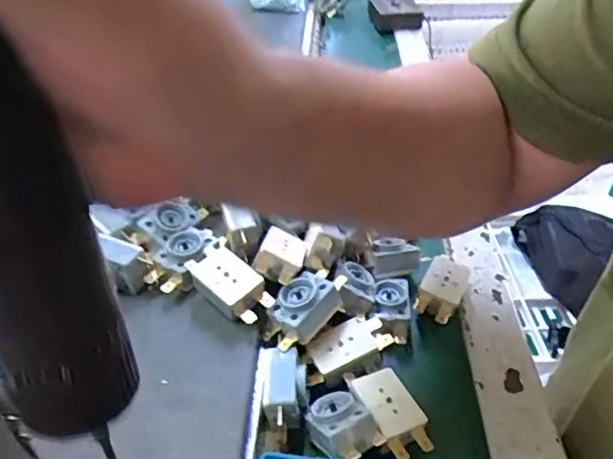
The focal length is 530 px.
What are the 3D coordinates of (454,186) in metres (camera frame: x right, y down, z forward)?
(0.070, -0.021, 0.251)

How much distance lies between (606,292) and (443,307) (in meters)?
0.12

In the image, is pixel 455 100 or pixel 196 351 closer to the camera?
pixel 455 100

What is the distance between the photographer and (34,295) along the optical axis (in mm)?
138

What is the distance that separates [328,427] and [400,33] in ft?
2.09

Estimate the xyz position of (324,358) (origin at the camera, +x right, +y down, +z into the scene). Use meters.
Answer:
(0.011, 0.076, 0.313)

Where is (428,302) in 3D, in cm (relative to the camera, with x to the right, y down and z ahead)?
(8.0, 4.8, 34.8)

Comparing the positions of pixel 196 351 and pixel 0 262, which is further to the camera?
pixel 196 351

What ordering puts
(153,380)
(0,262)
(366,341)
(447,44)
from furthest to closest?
(447,44) > (366,341) > (153,380) > (0,262)

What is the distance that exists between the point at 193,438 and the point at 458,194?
176 millimetres

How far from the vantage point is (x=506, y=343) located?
34.1 cm

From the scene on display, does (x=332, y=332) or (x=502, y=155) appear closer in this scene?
(x=502, y=155)

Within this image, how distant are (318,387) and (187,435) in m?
0.08

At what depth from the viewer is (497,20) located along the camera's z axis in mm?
1304

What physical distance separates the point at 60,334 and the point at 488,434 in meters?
0.24

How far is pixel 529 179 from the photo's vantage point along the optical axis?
0.940ft

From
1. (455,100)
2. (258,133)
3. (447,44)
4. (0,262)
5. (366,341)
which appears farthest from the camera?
(447,44)

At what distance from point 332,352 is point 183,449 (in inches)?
3.93

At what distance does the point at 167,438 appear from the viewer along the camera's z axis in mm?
261

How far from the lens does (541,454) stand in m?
0.28

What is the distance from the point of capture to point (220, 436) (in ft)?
0.86

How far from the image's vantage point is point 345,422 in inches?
10.62

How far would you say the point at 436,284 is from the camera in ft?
1.16
